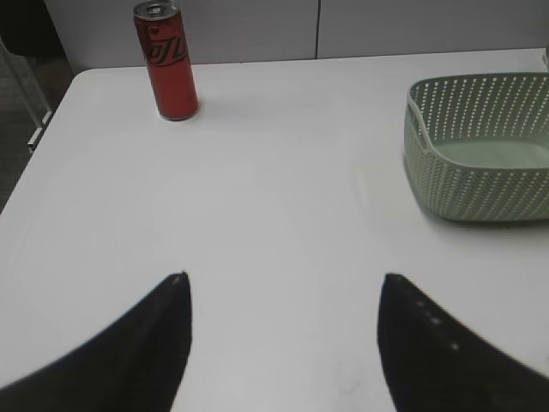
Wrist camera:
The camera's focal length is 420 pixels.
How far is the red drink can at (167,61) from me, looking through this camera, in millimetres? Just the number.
508
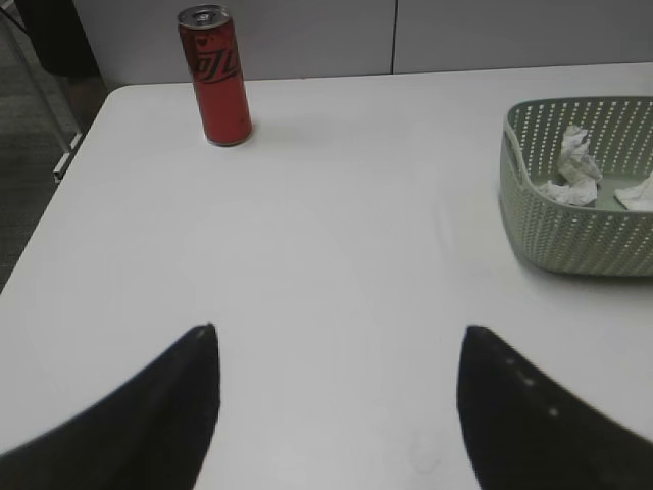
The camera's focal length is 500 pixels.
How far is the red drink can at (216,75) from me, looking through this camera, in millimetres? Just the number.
512
